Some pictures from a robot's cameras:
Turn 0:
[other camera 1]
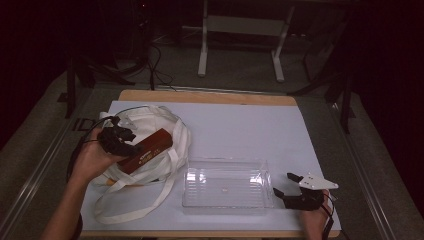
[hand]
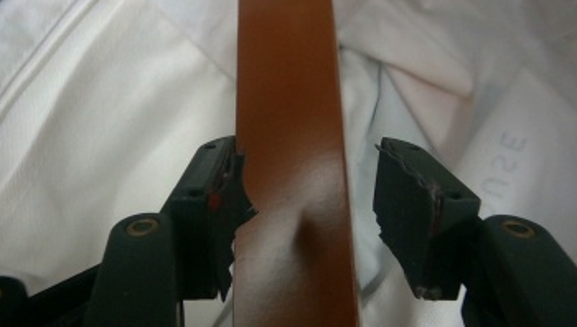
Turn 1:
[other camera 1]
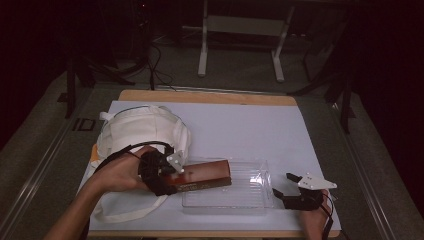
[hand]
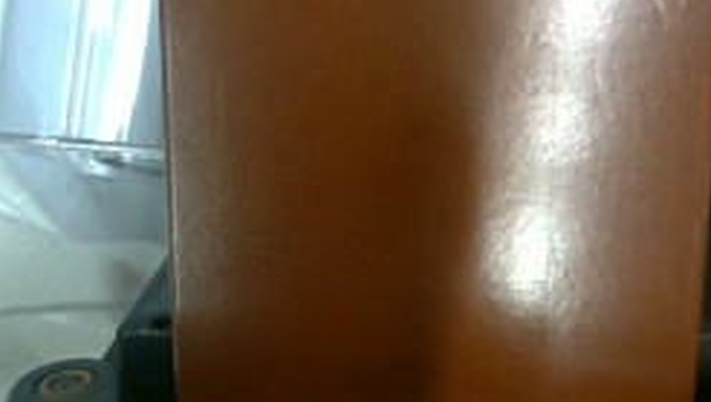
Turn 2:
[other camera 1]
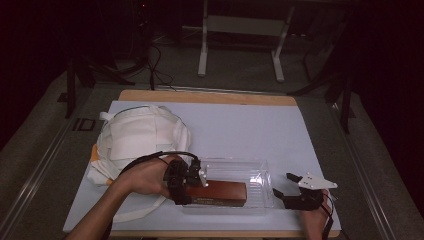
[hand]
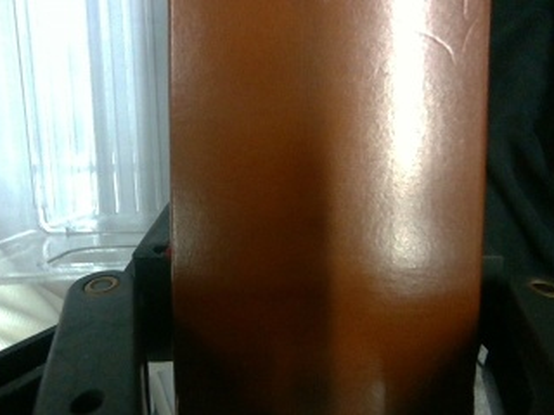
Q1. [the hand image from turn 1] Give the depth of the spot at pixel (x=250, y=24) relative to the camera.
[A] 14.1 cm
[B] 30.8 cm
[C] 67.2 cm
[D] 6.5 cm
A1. [D] 6.5 cm

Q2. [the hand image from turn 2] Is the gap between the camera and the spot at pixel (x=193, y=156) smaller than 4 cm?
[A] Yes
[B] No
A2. [B] No

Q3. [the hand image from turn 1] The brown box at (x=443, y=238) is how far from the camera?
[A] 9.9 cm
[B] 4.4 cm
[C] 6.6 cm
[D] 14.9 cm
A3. [C] 6.6 cm

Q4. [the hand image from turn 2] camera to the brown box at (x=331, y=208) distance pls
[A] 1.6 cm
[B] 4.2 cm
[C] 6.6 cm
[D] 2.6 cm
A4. [C] 6.6 cm

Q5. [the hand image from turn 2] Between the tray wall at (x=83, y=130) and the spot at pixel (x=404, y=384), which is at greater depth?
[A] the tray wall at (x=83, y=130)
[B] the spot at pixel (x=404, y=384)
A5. [A] the tray wall at (x=83, y=130)

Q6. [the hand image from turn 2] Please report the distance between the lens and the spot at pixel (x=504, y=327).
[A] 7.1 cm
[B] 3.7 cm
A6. [A] 7.1 cm

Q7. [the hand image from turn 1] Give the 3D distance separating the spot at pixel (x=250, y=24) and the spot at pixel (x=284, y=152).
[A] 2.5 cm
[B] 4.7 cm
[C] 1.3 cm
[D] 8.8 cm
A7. [C] 1.3 cm

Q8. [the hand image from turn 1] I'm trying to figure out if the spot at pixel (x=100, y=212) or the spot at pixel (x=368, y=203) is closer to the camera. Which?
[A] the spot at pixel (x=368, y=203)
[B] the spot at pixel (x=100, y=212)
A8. [A] the spot at pixel (x=368, y=203)

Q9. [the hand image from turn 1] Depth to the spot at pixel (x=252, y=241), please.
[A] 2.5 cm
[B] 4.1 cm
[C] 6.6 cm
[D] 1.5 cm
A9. [C] 6.6 cm

